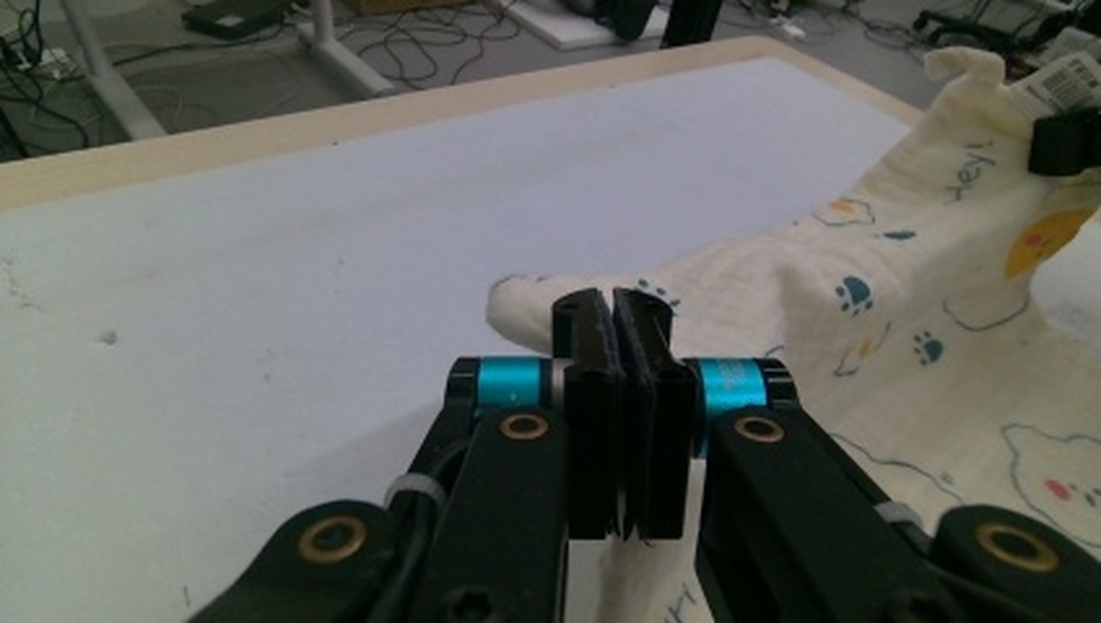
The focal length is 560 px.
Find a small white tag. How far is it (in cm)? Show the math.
Location: (1060, 89)
Edge pixels: (1052, 63), (1062, 109)
Apparent span = √((1062 − 1052)² + (109 − 63)²) = 47 px
Physical span ≈ 1.7 cm
Distance = focal length × physical span ÷ apparent span = 560 × 1.7 ÷ 47 = 20.3 cm
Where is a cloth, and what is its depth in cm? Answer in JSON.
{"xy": [873, 292], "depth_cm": 18.0}
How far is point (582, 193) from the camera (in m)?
0.303
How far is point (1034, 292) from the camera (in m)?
0.304
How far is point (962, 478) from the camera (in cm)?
20.4
